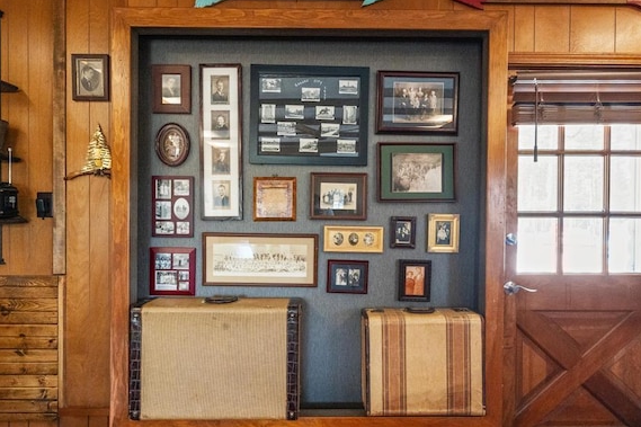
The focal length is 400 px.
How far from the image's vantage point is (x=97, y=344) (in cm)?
213

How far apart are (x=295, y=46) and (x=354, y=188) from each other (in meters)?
0.75

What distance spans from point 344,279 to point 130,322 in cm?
100

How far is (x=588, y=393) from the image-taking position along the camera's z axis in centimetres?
212

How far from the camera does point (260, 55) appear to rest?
1.99 meters

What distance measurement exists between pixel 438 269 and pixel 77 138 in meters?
1.99

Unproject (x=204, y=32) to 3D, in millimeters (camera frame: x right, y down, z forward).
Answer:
(-540, -845, 1892)

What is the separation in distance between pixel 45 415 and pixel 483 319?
2.29 meters

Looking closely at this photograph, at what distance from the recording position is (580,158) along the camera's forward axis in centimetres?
214

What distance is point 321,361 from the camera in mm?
2003

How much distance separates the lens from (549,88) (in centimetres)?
202

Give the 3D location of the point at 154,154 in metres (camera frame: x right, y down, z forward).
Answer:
(-0.82, -0.29, 2.00)

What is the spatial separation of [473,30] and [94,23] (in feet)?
6.31

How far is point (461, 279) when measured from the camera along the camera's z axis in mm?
1998

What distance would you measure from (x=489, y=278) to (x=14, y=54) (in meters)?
2.69

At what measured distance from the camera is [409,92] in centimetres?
198

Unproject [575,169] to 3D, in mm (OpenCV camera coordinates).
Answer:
(1355, -234, 2136)

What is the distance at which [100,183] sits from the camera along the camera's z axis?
7.00ft
